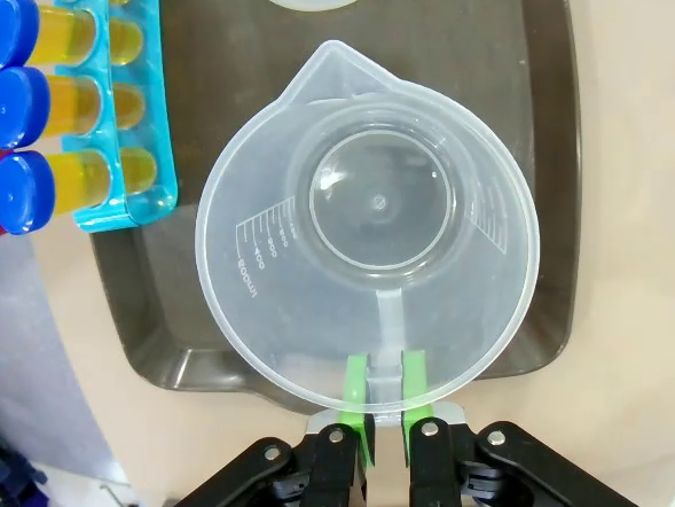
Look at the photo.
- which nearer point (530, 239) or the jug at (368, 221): point (530, 239)
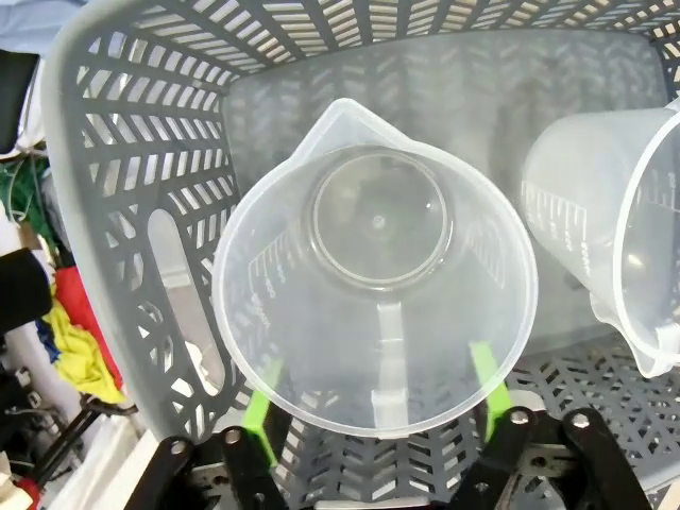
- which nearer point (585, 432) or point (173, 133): point (585, 432)
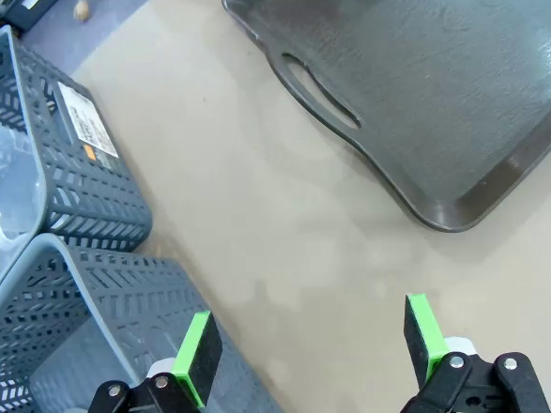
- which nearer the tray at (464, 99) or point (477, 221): point (477, 221)
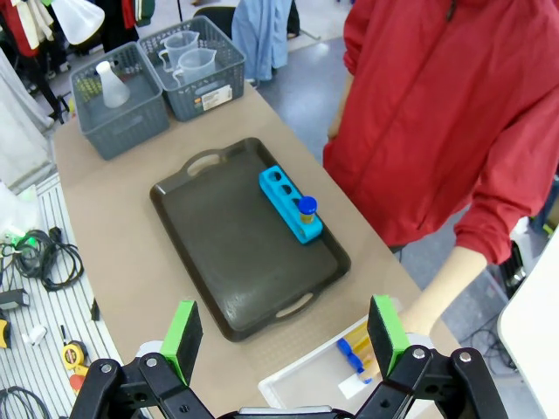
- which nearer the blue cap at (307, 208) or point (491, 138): point (491, 138)
